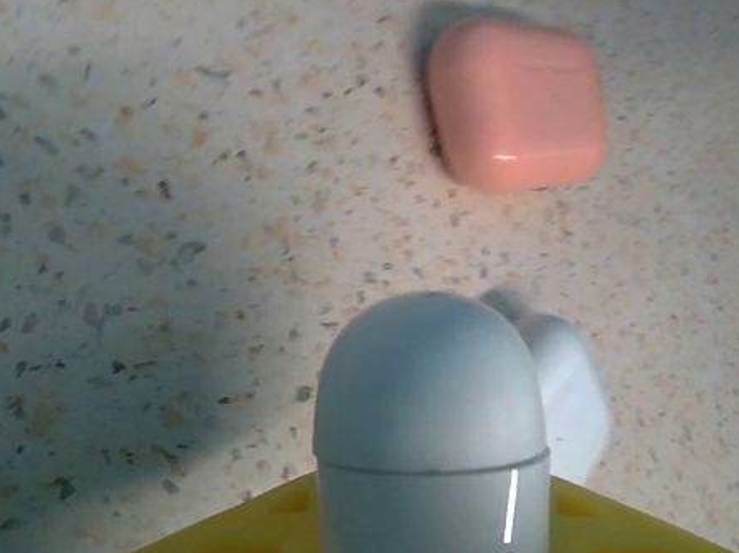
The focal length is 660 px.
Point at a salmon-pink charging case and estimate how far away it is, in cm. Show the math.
Pixel: (513, 87)
Edge pixels: (502, 20), (530, 187)
Apparent span = sqrt((530 - 502)^2 + (187 - 20)^2) = 169 px
Actual span: about 4.2 cm
Distance = focal length * actual span / apparent span = 660 * 4.2 / 169 = 16.4 cm
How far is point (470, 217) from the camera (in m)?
0.174
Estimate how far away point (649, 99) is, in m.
0.250
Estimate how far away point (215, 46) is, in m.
0.129
